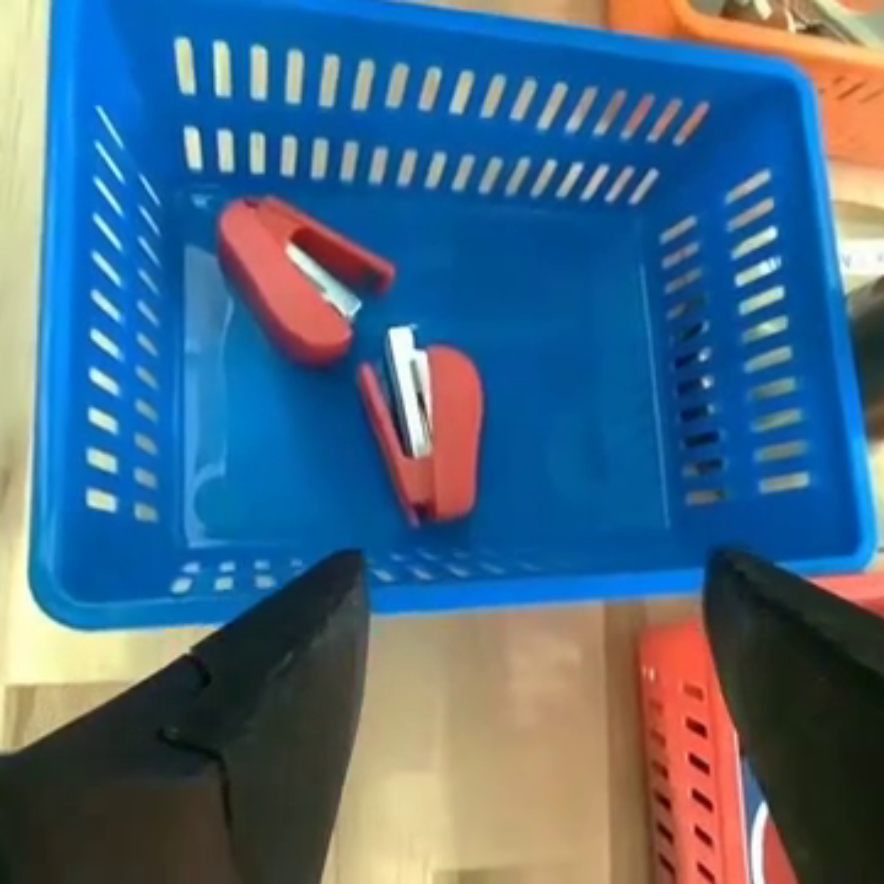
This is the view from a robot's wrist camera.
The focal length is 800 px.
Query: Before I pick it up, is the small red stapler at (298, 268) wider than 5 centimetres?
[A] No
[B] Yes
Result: A
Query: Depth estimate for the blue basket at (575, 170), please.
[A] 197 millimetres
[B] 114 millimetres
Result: A
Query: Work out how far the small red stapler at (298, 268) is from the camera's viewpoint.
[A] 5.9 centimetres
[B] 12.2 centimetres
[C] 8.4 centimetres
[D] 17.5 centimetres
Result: D
